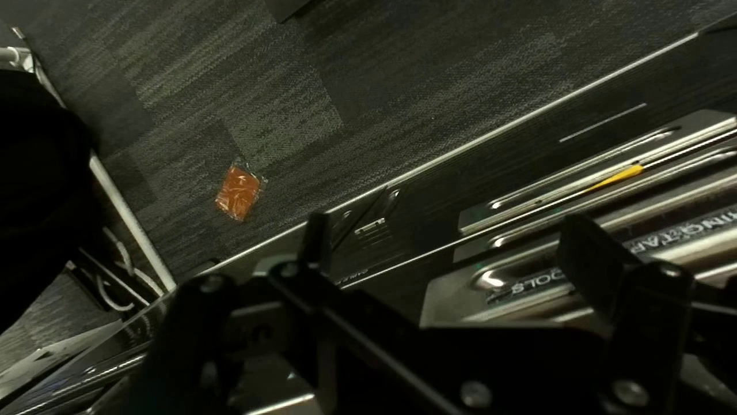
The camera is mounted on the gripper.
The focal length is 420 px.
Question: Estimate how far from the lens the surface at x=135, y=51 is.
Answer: 1.22 meters

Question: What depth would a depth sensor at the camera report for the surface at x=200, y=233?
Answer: 1.32 meters

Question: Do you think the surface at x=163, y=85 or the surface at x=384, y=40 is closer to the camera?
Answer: the surface at x=384, y=40

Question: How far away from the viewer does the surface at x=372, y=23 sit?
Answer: 1.03 meters

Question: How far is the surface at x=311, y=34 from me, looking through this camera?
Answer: 1.08 meters

